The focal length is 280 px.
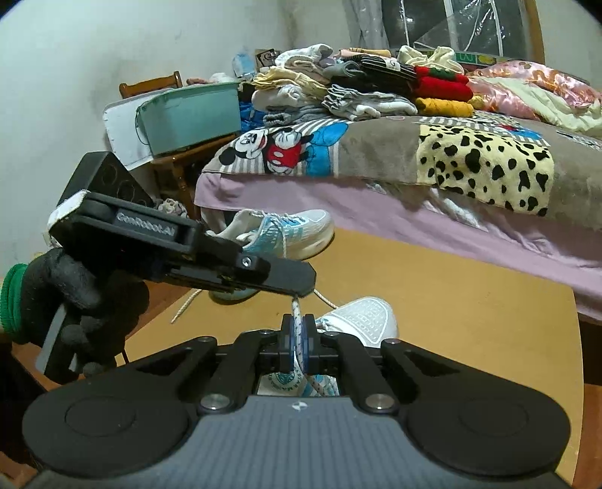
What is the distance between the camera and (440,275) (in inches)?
16.59

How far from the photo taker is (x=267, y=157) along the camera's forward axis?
27.36 inches

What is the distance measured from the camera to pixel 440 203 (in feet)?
1.674

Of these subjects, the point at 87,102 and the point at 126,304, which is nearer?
the point at 126,304

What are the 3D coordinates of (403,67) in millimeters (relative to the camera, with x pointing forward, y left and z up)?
(616, -301, 529)

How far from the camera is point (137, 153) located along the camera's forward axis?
1.282 m

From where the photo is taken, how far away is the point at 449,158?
46.0 cm

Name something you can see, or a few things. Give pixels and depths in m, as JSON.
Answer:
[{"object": "purple sheet", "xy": [433, 226], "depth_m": 0.523}, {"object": "patchwork blanket", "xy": [485, 169], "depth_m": 0.426}, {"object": "teal basin", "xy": [188, 117], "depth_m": 1.156}, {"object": "wooden table", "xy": [470, 320], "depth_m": 0.331}]

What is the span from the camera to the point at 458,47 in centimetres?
146.8

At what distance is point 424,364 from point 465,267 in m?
0.433

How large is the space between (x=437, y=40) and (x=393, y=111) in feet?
6.023

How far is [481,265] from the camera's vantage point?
16.61 inches

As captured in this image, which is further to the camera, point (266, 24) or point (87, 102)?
point (266, 24)

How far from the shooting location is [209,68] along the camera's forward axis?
1.602 m

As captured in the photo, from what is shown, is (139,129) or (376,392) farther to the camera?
(139,129)

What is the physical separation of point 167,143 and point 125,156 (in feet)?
0.930

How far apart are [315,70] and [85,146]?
127.5cm

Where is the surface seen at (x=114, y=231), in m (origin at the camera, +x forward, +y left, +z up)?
(0.124, 0.095, 0.012)
